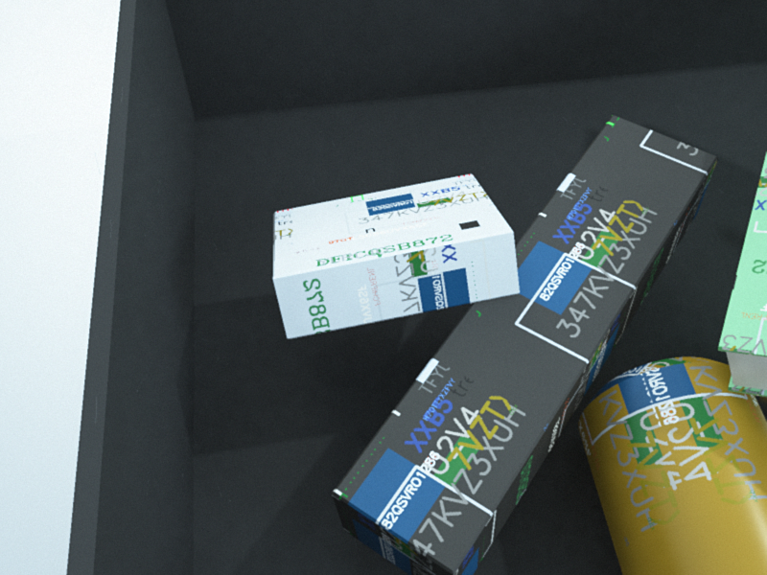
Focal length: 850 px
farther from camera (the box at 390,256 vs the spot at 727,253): the spot at 727,253
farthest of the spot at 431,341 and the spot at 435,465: the spot at 431,341
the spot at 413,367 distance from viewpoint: 36.2 cm
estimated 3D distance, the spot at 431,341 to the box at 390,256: 8.8 cm
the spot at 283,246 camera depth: 31.3 cm
